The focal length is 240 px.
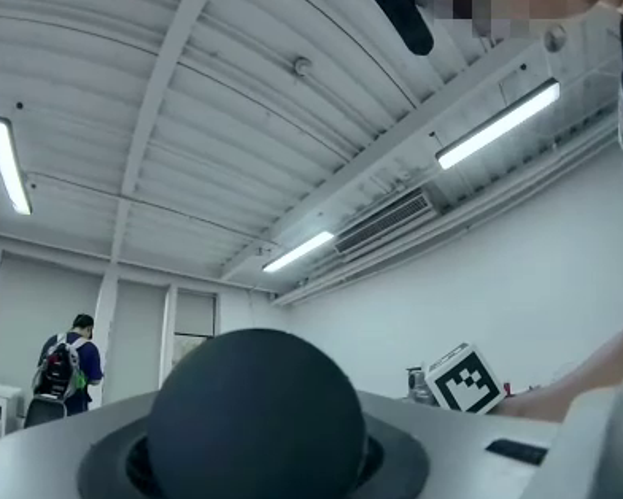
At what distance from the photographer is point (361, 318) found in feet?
11.588

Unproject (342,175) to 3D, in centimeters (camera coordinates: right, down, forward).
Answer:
(29.4, -67.1, 219.8)

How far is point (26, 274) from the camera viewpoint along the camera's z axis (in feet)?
5.418

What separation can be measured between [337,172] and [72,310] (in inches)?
140.52

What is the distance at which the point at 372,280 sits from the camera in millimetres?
3595

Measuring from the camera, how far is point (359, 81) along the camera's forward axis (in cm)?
153.6

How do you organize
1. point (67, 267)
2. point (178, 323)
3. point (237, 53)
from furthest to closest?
1. point (178, 323)
2. point (67, 267)
3. point (237, 53)

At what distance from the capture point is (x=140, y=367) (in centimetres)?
242.1

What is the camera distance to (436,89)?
164.0cm

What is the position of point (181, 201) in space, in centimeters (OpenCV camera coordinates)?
(-129.5, -52.2, 217.9)

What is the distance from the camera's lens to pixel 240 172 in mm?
2051

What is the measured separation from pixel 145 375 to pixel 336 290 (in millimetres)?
3180

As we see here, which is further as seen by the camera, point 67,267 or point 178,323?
point 178,323

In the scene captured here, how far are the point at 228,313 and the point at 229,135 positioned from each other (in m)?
2.890

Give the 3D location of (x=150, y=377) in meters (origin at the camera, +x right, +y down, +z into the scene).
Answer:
(-2.099, 1.751, 2.459)

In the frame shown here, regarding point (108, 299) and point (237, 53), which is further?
point (108, 299)

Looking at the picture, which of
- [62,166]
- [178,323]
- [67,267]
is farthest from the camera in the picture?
[178,323]

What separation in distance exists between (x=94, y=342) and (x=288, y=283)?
3250 millimetres

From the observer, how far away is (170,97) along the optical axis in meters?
1.296

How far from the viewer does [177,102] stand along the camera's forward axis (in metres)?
1.341

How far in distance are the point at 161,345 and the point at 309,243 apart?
8.224 feet

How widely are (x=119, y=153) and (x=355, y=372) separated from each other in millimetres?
3887

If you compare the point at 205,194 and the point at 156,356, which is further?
the point at 156,356
